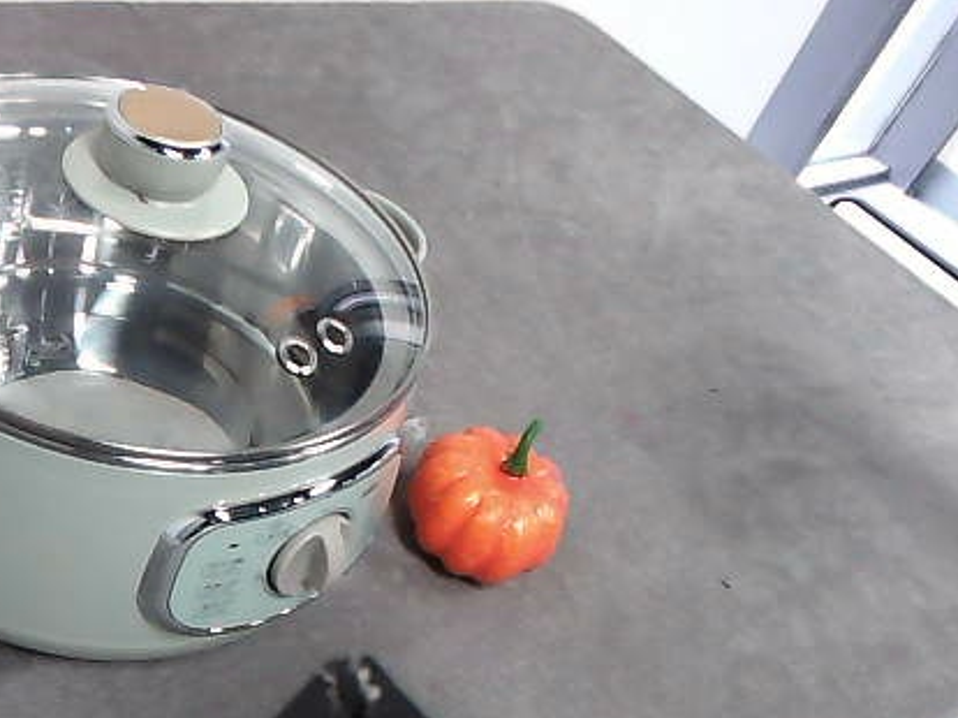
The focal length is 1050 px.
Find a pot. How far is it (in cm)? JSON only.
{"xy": [114, 330], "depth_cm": 52.6}
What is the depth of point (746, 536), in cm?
63.1
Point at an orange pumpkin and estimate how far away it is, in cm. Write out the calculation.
Location: (489, 501)
Edge pixels: (468, 429), (510, 578)
Apparent size = √((510 - 468)² + (578 - 429)²) = 155 px
Actual size ≈ 8.0 cm
Depth = focal length × actual size / apparent size = 1050 × 8.0 / 155 = 54.2 cm
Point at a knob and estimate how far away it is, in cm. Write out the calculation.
Location: (315, 554)
Edge pixels: (275, 591), (351, 523)
Apparent size = √((351 - 275)² + (591 - 523)²) = 102 px
Actual size ≈ 4.0 cm
Depth = focal length × actual size / apparent size = 1050 × 4.0 / 102 = 41.2 cm
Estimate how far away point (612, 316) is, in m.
0.76
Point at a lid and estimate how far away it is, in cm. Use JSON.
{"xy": [119, 272], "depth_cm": 49.7}
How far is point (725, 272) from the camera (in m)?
0.85
